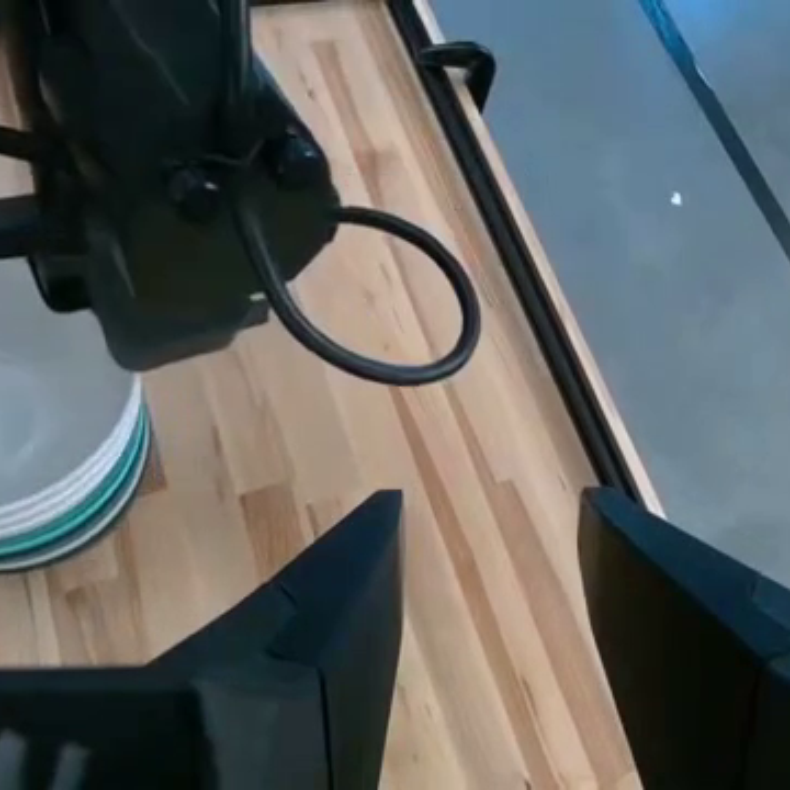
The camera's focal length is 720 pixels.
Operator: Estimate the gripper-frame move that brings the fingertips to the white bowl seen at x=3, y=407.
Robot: 25.5 cm left, 9.2 cm down, 28.1 cm forward
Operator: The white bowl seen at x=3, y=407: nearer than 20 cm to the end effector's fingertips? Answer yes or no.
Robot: no
